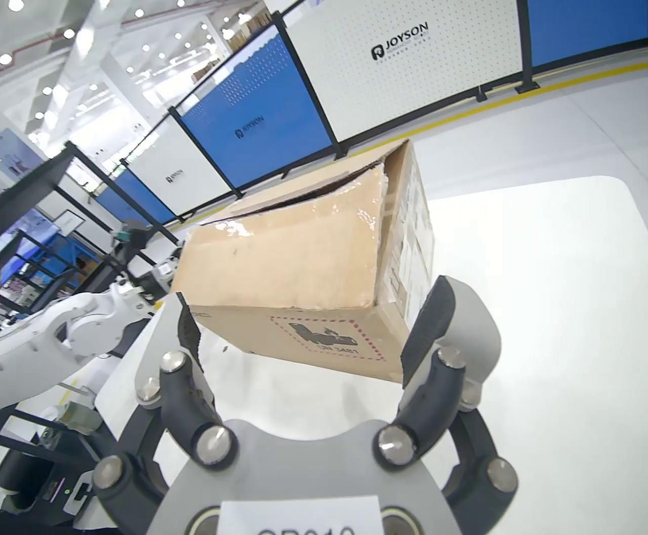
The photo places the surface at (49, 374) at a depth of 356 millimetres.
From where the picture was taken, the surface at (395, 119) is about 2052 millimetres away.
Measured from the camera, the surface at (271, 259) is 247 millimetres away.
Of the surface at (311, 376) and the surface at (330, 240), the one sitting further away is the surface at (311, 376).
